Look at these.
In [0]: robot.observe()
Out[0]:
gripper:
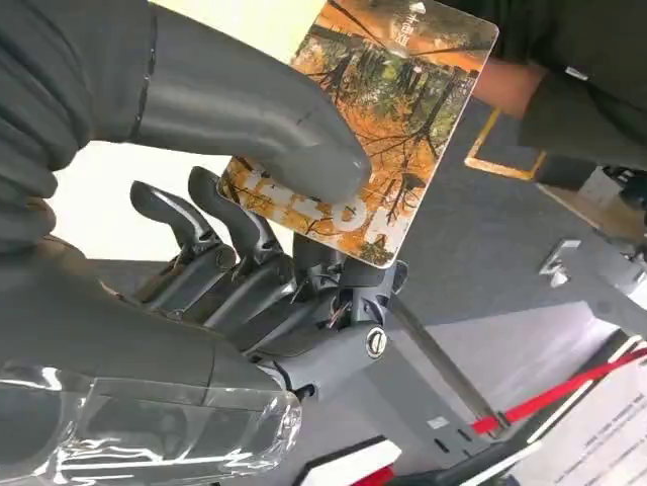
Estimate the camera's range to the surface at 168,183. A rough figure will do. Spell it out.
four hundred seventy-two millimetres
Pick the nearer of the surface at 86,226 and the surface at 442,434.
the surface at 86,226
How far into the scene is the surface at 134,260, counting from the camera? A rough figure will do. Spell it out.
five hundred fourteen millimetres
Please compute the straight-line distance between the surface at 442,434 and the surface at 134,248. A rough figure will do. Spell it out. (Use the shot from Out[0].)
nine hundred ninety-one millimetres
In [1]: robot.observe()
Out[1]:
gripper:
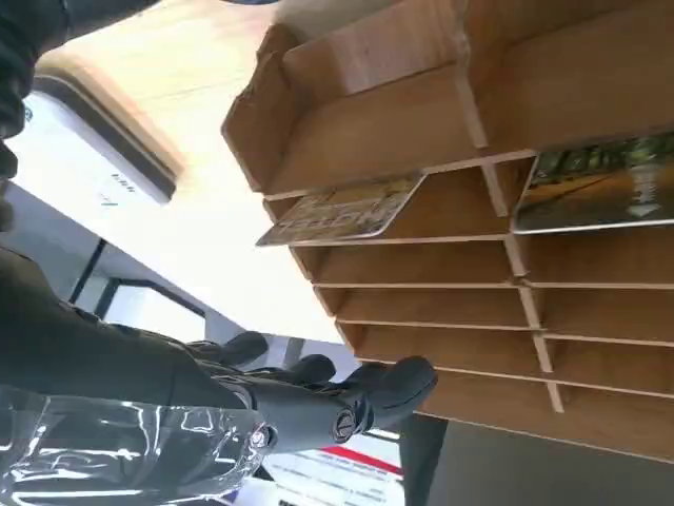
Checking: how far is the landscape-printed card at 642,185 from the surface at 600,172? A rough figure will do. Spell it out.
twelve millimetres
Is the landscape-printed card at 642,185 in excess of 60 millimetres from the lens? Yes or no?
yes
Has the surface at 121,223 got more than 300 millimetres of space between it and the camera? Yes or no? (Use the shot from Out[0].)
yes
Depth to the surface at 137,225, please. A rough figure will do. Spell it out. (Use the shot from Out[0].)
four hundred eighty-five millimetres
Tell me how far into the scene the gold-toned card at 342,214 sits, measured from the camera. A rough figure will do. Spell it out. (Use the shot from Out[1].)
one hundred fifty millimetres
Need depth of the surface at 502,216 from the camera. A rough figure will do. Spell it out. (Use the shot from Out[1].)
one hundred fifty-one millimetres
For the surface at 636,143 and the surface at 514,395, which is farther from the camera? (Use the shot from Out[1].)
the surface at 514,395
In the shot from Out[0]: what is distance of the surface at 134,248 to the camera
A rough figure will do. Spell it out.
five hundred two millimetres
